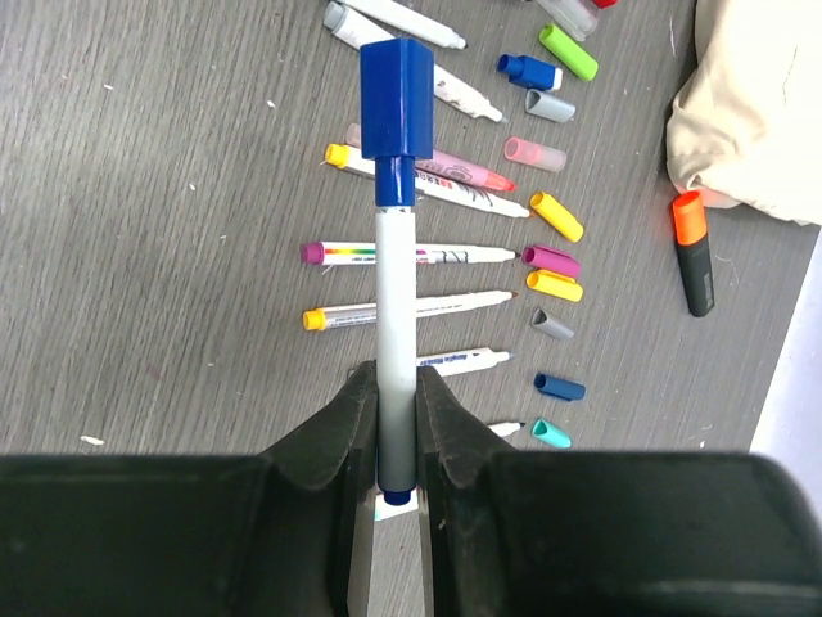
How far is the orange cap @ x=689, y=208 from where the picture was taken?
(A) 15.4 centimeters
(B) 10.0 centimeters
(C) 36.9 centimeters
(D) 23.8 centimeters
C
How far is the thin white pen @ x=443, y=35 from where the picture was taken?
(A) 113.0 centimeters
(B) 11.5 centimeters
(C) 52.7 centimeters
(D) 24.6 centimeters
D
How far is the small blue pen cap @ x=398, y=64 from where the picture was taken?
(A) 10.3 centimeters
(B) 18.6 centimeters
A
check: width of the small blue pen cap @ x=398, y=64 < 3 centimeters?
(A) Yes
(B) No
A
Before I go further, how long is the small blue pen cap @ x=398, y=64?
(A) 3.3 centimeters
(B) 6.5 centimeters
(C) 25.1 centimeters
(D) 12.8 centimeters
A
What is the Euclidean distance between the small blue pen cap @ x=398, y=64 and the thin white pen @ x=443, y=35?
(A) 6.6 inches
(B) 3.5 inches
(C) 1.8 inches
A
